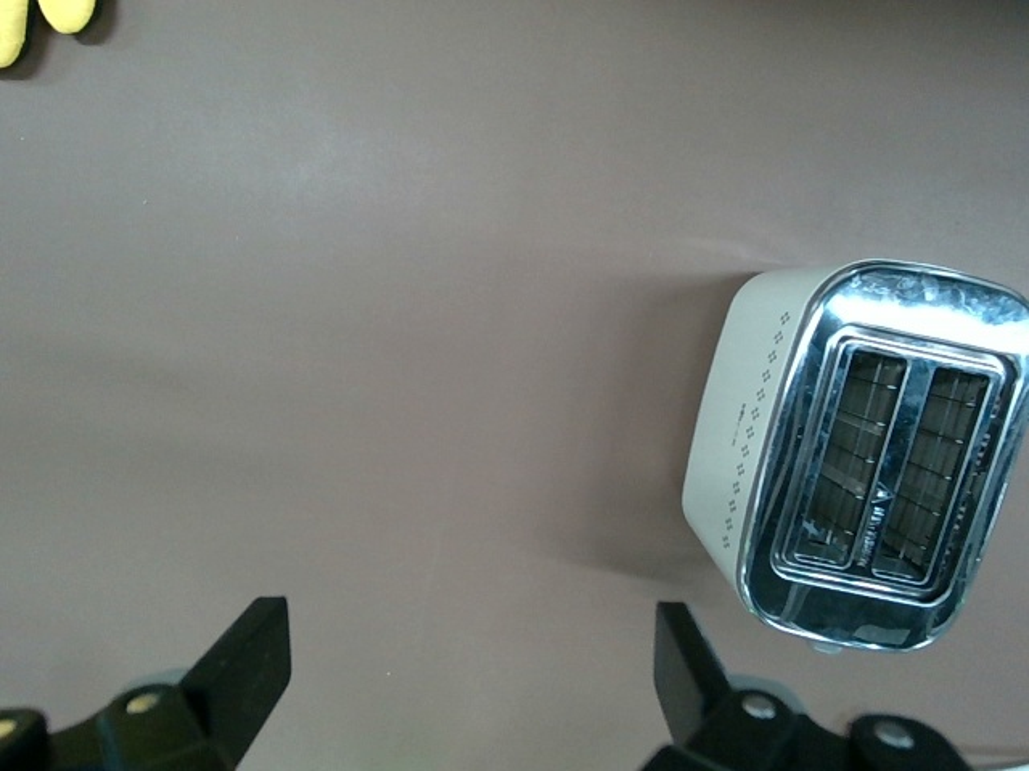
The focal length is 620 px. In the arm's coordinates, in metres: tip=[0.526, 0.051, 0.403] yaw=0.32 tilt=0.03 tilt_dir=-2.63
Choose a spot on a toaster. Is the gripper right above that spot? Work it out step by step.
Toaster: pixel (862, 418)
Spot straight below the gripper: (516, 399)
Offset right in the image ≈ 0.230 m
Offset up in the image ≈ 0.007 m, after correcting for the viewing angle (in raw pixels, the point is below the landing spot)
Image right, in the arm's axes = (cos(yaw), sin(yaw)) = (cos(0.32), sin(0.32)) = (0.949, 0.315)
Image up, in the arm's axes = (-sin(yaw), cos(yaw)) = (-0.315, 0.949)
Move = offset right × image right + offset up × image up = 0.230 × (0.949, 0.315) + 0.007 × (-0.315, 0.949) = (0.216, 0.079) m
Target = tip + move = (0.526, 0.051) + (0.216, 0.079) = (0.742, 0.130) m
Distance to move = √(0.216² + 0.079²) = 0.230 m
Lined up (within 0.02 m)? 0.230 ≥ 0.02, so no
